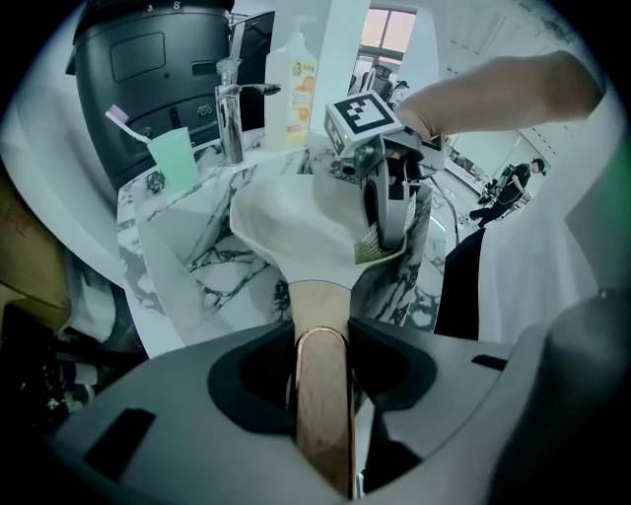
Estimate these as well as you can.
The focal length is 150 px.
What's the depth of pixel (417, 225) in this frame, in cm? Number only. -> 21.8
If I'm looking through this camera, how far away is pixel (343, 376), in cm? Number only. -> 7.0
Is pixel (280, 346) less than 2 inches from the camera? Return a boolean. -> false
